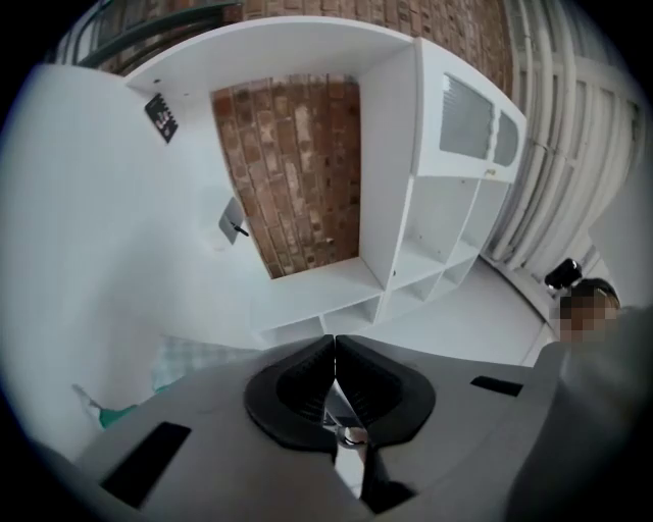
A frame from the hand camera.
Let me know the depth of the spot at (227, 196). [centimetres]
37cm
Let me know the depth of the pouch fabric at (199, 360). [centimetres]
18cm
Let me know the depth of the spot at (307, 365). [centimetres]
7cm
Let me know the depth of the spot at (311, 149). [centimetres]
46cm
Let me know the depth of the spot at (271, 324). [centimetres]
49cm
